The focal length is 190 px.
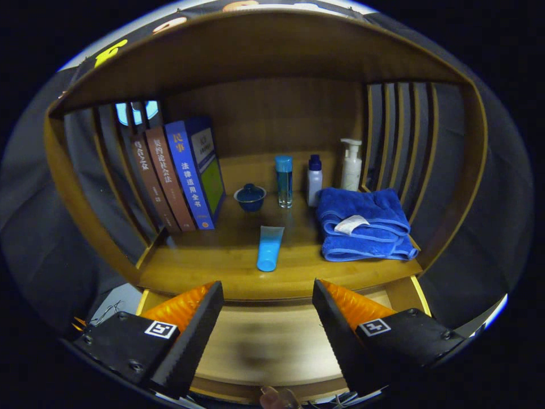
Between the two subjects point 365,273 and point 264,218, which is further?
point 264,218

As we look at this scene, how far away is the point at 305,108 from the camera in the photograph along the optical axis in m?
0.398

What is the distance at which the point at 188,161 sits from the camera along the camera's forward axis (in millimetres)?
301

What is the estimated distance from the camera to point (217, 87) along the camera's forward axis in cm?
35.7

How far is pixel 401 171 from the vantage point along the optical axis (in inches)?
12.22

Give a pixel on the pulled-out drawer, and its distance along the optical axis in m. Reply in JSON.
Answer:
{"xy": [269, 341], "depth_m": 0.249}

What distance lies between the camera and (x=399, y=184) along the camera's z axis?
31.9cm

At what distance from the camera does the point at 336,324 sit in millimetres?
76

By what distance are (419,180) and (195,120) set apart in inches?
17.07

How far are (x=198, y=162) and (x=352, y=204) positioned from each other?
299 millimetres

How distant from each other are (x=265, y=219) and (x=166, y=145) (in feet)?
0.897

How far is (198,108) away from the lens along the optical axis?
1.268 feet

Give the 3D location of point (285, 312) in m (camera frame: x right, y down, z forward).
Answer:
(0.027, 0.239, 0.304)

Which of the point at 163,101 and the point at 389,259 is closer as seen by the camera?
the point at 389,259

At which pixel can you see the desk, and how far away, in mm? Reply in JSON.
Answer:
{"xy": [218, 267], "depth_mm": 295}

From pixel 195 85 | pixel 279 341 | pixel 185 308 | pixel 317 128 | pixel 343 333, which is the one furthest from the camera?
pixel 317 128

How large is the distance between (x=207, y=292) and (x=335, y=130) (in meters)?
0.478

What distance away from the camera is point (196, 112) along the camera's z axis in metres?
0.391

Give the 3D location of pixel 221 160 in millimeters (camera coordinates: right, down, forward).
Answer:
(-135, -136, 472)
